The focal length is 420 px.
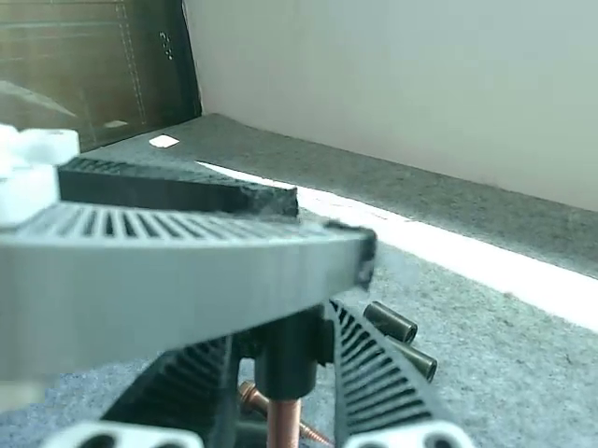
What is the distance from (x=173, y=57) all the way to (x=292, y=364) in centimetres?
73.2

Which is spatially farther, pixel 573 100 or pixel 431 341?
pixel 573 100

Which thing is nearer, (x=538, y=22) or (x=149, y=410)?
(x=149, y=410)

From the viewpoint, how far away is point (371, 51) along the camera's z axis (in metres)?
0.511

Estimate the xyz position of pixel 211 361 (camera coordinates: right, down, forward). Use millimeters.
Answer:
(-22, 31, 95)

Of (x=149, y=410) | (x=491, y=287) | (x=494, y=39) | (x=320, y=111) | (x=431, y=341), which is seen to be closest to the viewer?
(x=149, y=410)

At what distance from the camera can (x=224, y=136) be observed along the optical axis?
0.663 meters

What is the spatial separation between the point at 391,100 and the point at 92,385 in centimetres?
43.1

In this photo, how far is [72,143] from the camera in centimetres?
12.0

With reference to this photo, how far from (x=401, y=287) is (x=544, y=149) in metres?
0.229

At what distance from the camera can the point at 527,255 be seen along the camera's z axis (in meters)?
0.361

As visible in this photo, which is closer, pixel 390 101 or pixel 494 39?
pixel 494 39

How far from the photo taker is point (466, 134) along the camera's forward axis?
475 millimetres

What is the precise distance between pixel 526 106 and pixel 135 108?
59.2cm

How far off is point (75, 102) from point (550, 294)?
67.6 cm

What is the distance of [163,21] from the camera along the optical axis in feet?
2.294

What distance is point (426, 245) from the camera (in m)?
0.381

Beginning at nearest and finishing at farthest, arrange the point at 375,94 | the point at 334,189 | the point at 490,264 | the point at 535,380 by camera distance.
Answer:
the point at 535,380 → the point at 490,264 → the point at 334,189 → the point at 375,94

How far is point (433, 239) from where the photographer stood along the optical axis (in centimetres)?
38.8

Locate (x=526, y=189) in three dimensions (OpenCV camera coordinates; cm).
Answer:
(23.3, -3.8, 45.6)

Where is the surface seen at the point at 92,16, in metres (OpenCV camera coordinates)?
(-0.323, -0.309, 0.625)

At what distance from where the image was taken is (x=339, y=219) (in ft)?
1.402

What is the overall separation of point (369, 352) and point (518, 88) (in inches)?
16.17
